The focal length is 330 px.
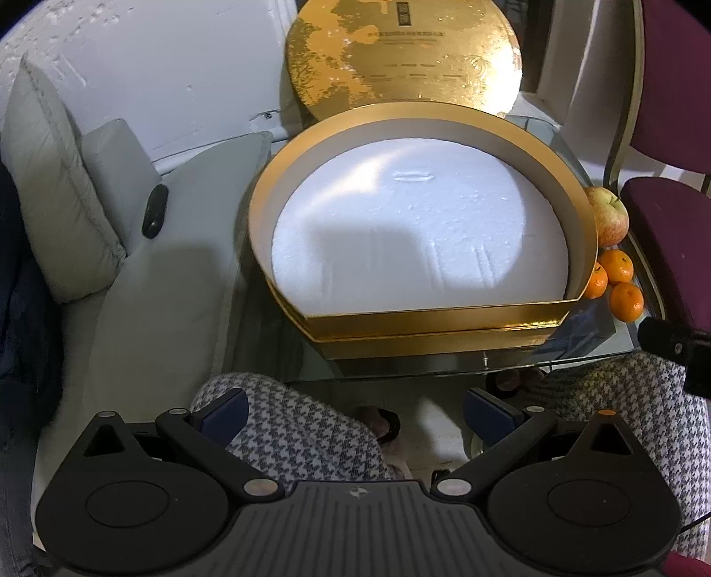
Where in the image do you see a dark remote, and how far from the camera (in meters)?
(154,211), 0.397 meters

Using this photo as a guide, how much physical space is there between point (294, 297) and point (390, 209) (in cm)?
15.2

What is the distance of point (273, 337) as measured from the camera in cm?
38.5

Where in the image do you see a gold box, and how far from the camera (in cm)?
[440, 331], 26.7 cm

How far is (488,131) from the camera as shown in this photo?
37.7 cm

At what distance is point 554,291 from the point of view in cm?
30.7

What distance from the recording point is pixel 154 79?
385 mm

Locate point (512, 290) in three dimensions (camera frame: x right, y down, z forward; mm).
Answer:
(154, -22, 313)

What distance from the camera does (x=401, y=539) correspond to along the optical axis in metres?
0.045

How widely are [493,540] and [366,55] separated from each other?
53.7cm

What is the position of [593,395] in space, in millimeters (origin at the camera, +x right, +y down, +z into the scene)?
(251, 90, 285)

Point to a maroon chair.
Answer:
[667, 222]

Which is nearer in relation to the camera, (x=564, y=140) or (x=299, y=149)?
(x=299, y=149)

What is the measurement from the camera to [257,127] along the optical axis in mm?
522

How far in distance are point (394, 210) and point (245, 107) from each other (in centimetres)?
36.2

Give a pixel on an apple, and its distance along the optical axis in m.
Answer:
[610,218], 0.292 m

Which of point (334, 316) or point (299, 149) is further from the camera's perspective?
point (299, 149)

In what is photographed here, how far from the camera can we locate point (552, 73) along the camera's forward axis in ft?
1.495

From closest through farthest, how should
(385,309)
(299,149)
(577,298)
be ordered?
(577,298)
(385,309)
(299,149)

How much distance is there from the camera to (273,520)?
0.049 meters

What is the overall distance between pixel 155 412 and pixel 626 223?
58.3 centimetres
